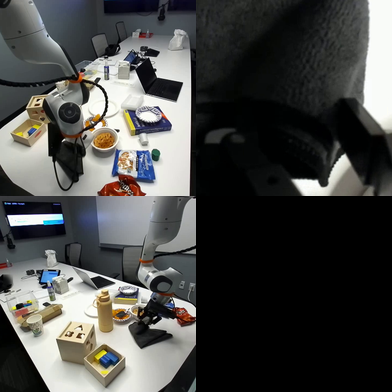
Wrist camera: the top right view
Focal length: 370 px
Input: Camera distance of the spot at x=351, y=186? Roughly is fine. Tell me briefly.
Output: 0.30 metres, roughly.
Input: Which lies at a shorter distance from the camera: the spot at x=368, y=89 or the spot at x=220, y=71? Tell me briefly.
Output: Looks like the spot at x=220, y=71.
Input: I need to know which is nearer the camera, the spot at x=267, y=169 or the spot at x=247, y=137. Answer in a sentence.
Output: The spot at x=267, y=169 is closest.
